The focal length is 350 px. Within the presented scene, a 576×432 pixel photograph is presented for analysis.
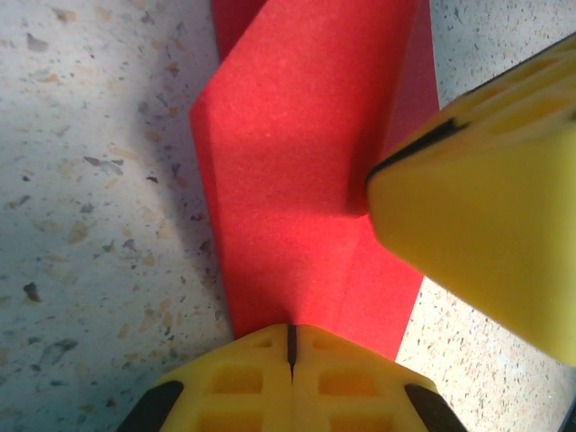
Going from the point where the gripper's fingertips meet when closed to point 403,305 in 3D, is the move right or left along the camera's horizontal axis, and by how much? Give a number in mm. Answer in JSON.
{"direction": "right", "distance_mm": 40}

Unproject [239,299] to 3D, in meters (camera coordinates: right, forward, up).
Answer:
(-0.011, 0.082, -0.020)

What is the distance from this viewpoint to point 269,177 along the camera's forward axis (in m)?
0.07

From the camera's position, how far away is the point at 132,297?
0.234 feet

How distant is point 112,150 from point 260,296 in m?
0.04

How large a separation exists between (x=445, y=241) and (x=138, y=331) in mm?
62

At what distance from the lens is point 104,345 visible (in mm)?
69

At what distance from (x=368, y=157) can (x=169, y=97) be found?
0.155 feet

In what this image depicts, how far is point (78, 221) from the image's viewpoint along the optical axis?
65 mm

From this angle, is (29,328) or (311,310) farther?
(311,310)

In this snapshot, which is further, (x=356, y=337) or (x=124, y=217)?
(x=356, y=337)

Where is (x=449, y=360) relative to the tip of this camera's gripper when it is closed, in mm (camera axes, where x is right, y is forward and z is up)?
(71, 62, -30)

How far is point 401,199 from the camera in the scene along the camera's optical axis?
0.06 metres

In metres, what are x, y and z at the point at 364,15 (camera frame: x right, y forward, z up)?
(0.016, 0.071, 0.041)

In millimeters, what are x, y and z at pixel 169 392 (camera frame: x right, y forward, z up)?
(-21, 60, -31)

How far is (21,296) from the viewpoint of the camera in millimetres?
60

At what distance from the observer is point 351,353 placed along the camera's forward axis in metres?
0.07

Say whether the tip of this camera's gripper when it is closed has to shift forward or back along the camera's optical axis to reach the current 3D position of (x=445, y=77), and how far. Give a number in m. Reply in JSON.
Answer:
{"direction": "forward", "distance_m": 0.048}

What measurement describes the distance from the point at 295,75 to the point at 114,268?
0.05 meters

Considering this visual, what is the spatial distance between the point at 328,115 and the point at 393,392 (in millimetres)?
55

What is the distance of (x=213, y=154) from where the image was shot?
0.228 ft

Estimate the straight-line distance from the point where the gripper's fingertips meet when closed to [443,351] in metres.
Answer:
0.09

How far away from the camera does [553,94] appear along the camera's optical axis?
5.3 centimetres

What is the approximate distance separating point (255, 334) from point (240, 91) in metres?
0.05

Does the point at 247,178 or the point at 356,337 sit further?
the point at 356,337
